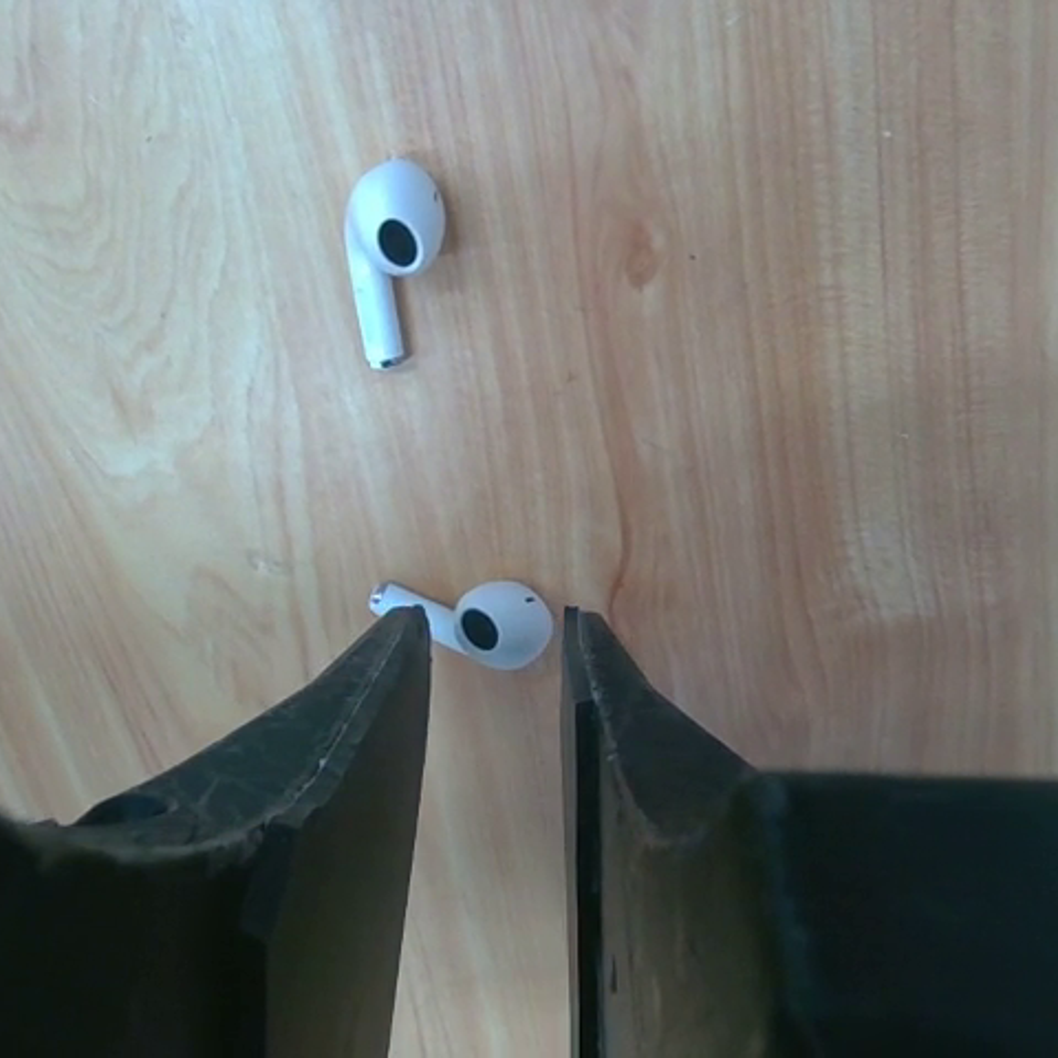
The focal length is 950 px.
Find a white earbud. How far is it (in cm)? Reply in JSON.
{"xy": [395, 208], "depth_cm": 13.3}
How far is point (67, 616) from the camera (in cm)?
17.8
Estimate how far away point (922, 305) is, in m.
0.144
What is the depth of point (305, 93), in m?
0.144
